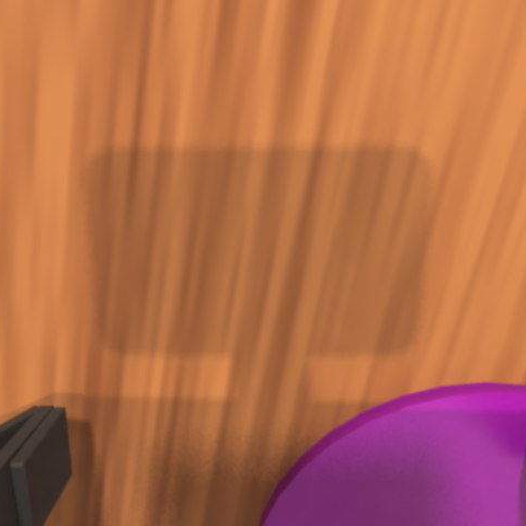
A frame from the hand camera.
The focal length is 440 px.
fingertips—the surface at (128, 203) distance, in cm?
5.8 cm

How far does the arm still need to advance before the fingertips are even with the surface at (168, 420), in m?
0.009 m

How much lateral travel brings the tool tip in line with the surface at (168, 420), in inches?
1.1 in to the left

